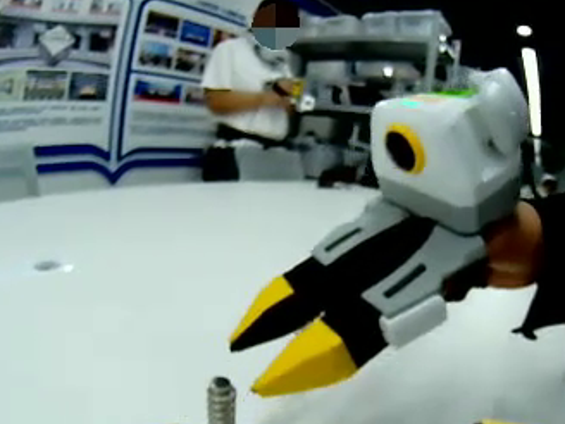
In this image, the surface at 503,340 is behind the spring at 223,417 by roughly 0.6 ft.
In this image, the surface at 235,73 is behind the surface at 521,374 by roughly 4.4 ft.
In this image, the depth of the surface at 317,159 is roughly 7.9 ft.
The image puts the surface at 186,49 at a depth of 7.9 ft.
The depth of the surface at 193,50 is 8.0 ft.
